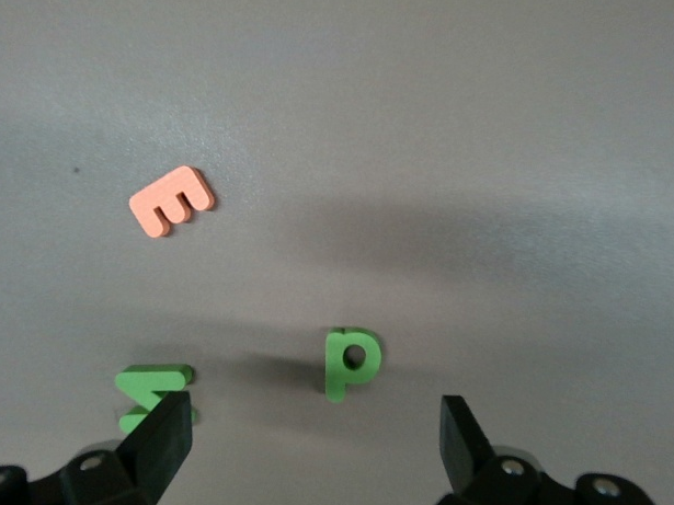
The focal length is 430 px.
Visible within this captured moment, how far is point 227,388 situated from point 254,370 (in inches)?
0.62

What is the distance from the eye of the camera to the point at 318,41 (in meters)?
0.18

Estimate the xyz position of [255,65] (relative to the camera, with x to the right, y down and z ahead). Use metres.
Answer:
(-0.035, -0.080, 0.181)

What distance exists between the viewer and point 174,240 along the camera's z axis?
19.1cm

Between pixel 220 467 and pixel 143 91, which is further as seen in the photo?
pixel 220 467

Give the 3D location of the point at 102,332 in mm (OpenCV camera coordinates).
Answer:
(-109, 37, 197)

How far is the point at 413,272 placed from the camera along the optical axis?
0.19m

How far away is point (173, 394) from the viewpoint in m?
0.14

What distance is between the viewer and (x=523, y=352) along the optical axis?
0.20 m

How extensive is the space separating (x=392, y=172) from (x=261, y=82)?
0.07m

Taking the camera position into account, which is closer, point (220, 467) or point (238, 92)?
point (238, 92)

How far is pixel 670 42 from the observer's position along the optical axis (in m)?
0.18

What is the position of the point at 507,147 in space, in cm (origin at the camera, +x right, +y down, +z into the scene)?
(7.5, -4.6, 18.4)

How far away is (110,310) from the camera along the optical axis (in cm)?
19.5

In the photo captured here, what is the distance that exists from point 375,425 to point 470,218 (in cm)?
10.7

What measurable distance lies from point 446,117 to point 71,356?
0.20 metres

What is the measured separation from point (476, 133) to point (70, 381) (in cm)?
21.8

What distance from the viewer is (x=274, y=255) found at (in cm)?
19.1

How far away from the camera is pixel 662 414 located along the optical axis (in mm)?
199

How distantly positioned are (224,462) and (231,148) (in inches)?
5.84
